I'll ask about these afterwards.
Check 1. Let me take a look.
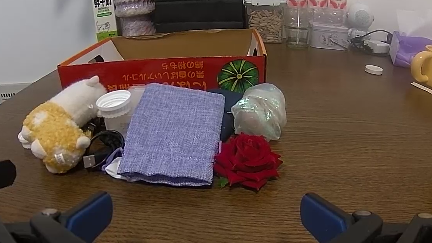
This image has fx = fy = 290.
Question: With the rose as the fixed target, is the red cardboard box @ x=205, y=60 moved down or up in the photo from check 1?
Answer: Down

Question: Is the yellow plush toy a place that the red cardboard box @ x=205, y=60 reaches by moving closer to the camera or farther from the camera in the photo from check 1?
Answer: Closer

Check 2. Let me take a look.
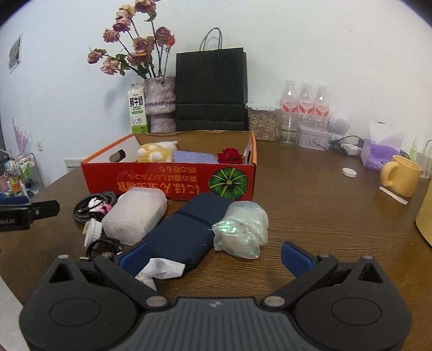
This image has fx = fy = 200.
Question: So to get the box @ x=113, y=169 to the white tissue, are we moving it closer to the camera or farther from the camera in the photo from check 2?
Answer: Closer

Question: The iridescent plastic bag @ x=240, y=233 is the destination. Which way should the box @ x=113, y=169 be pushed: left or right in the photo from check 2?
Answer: Right

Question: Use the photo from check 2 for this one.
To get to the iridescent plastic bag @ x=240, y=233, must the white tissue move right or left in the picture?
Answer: Right

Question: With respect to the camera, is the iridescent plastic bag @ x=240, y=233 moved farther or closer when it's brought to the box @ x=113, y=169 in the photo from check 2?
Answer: Farther

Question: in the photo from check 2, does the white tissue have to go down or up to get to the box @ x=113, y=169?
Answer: Up

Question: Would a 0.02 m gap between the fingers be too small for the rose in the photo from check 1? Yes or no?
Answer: Yes

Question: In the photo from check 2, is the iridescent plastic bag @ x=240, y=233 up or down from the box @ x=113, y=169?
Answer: Down

